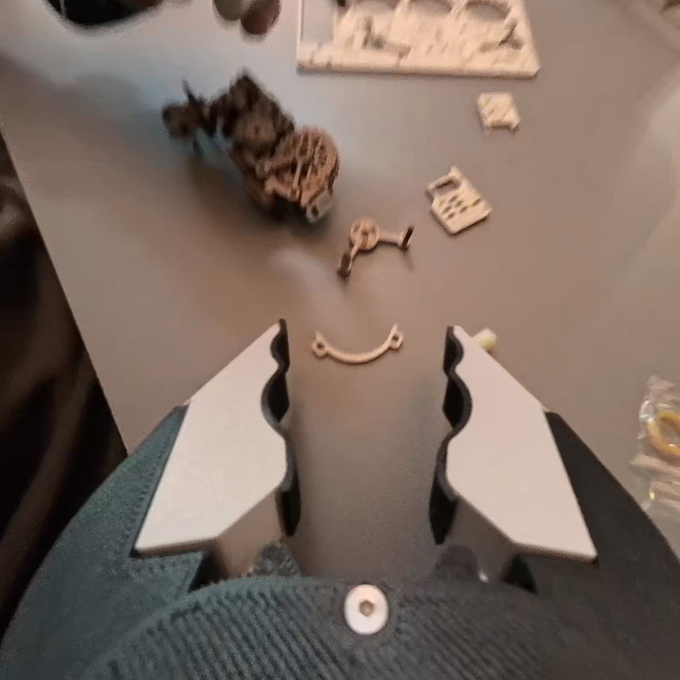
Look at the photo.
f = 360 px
The thin curved wooden strip at (356,359) to the flat wooden parts sheet at (416,31), how far?
25.0 cm.

If I drew a straight line from the half-built wooden model at (263,153) to the matte grey tabletop at (545,280), how long would it be?
16.6 cm.

distance camera the grey desk at (569,299)
18.8 cm.

What's the z-distance of the thin curved wooden strip at (356,359) from the camera?
17.4 cm.

Out of the flat wooden parts sheet at (416,31) and the half-built wooden model at (263,153), which is closer in?
The half-built wooden model.

Tell me the distance between the camera and the spot at (355,571).
14.2 cm.

